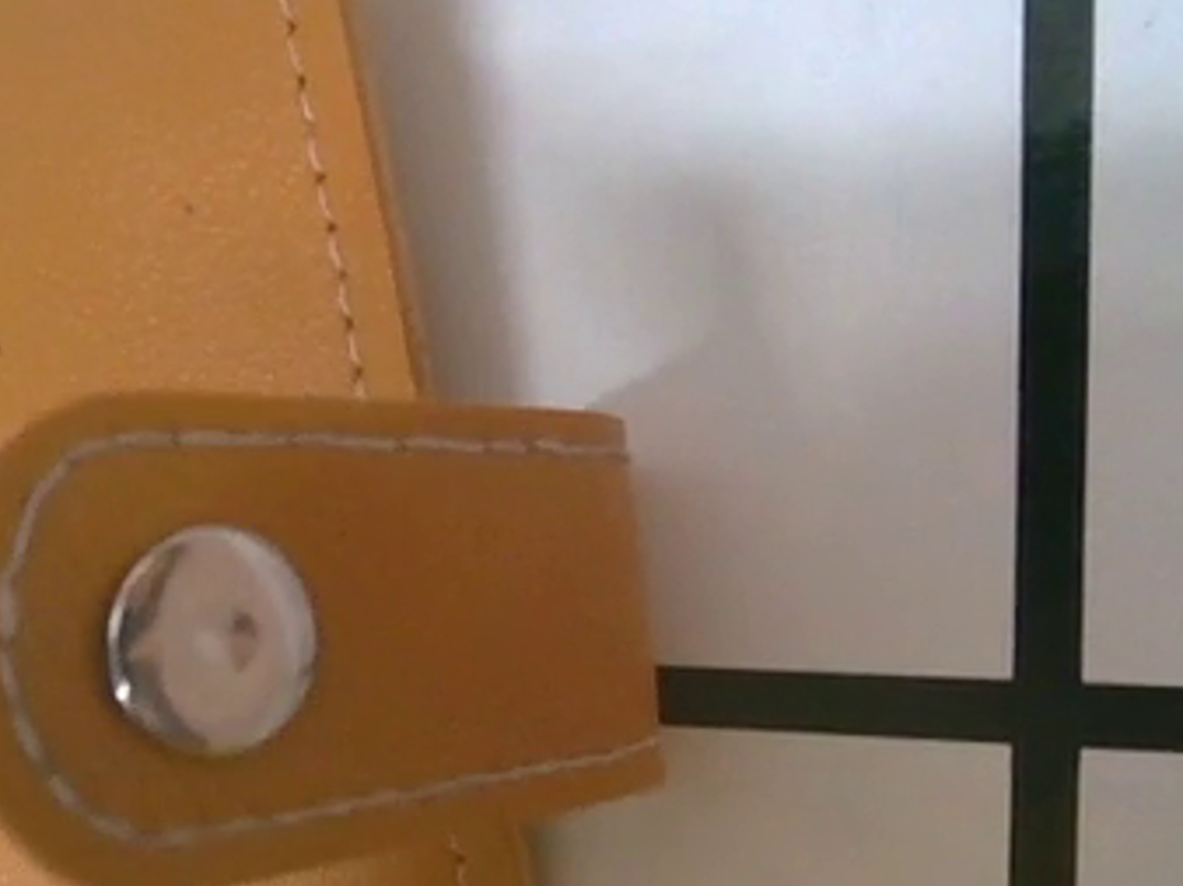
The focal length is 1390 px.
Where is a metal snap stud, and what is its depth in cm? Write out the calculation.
Location: (215, 628)
Opposite edges: (211, 527), (211, 754)
Size in the image = 754 - 527 = 227 px
True size ≈ 1.0 cm
Distance = focal length * true size / size in the image = 1390 * 1.0 / 227 = 6.1 cm
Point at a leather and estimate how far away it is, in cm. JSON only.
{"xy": [463, 541], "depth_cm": 7.4}
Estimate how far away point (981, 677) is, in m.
0.084
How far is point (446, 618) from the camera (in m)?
0.072
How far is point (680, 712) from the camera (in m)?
0.091
